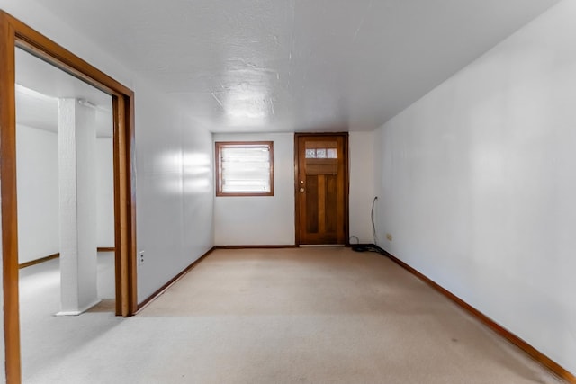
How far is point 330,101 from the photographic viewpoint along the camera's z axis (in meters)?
3.23

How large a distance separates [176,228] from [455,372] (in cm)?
301

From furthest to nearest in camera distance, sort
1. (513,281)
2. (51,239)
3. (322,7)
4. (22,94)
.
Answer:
(51,239)
(22,94)
(513,281)
(322,7)

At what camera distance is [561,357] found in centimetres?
155

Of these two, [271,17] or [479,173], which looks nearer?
[271,17]

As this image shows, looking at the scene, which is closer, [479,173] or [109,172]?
[479,173]

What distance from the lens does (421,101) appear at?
3186 mm

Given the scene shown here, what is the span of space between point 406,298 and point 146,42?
10.3 ft

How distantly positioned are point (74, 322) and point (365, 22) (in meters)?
3.18

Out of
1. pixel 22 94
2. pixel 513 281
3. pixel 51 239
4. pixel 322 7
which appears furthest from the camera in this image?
pixel 51 239

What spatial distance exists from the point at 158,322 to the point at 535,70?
10.7 feet

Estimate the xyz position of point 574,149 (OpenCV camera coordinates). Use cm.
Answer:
(158, -23, 149)

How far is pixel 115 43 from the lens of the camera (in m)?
1.93

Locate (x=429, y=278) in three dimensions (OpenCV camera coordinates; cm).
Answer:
(160, 98, 305)

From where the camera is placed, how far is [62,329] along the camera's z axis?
213 cm

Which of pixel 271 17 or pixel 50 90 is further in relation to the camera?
pixel 50 90

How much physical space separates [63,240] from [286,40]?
103 inches

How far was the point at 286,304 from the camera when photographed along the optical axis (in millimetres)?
2562

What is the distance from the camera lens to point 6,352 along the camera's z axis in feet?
4.36

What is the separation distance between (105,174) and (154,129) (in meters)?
3.00

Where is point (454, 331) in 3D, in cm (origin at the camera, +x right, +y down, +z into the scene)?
(126, 106, 204)

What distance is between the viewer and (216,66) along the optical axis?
7.36 ft

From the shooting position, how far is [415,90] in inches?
115
